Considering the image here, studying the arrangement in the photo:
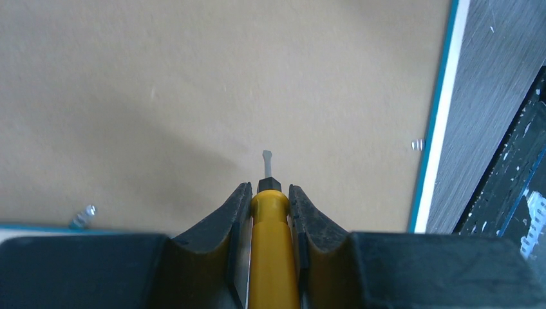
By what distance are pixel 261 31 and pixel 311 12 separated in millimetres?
51

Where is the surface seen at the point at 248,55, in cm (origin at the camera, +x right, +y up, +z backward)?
(-2.0, 8.4, -23.0)

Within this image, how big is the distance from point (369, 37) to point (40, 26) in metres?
0.262

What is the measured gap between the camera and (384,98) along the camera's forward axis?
275 millimetres

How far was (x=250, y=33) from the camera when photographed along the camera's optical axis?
0.229 meters

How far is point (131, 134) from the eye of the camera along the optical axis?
20.8 centimetres

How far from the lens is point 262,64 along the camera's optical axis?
23.4cm

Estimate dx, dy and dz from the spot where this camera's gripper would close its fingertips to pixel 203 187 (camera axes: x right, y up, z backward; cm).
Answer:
(-5.4, -0.8, -7.9)

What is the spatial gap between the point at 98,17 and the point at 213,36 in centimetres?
8.1

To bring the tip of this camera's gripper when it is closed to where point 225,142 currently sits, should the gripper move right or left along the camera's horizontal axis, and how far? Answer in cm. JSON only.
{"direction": "left", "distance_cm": 3.7}

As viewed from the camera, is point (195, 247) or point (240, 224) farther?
point (240, 224)

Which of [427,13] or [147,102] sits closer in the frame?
[147,102]

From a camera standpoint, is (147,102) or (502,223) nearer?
(147,102)

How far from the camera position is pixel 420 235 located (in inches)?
1.35

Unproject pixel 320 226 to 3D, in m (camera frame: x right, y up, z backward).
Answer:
(0.015, -0.022, -0.088)

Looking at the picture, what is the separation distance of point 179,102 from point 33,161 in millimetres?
108

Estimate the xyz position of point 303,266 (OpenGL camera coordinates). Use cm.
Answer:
(0.8, -2.9, -7.3)

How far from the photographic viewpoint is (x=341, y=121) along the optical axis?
0.858 feet

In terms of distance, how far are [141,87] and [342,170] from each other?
18.7 centimetres

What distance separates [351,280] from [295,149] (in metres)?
0.211

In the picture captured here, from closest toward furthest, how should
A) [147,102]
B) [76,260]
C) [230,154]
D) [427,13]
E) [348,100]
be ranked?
[76,260], [147,102], [230,154], [348,100], [427,13]

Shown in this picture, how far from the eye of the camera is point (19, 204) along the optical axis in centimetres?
19.6

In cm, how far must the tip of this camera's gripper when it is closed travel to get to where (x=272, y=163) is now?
9.5

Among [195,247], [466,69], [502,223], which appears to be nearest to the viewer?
[195,247]

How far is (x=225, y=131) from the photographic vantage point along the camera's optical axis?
0.753ft

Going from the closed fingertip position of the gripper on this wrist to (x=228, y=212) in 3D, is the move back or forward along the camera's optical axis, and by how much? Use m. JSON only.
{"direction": "back", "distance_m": 0.048}

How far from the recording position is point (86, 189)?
0.205 metres
